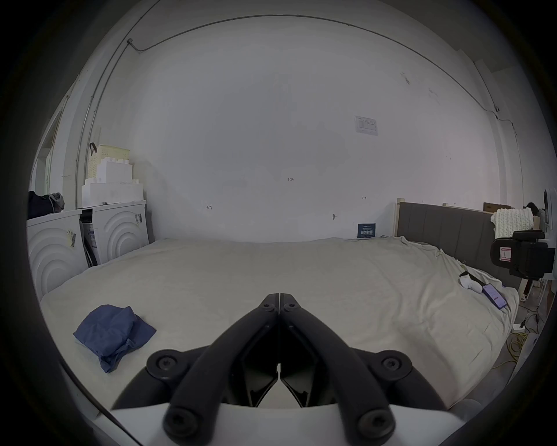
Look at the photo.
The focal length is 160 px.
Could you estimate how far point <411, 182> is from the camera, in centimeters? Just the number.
118.7
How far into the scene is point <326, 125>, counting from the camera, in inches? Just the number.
44.3
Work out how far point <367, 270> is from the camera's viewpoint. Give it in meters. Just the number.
0.656
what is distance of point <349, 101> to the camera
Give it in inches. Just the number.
42.5
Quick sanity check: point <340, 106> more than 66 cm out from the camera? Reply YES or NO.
YES
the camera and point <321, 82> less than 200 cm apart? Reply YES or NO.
YES
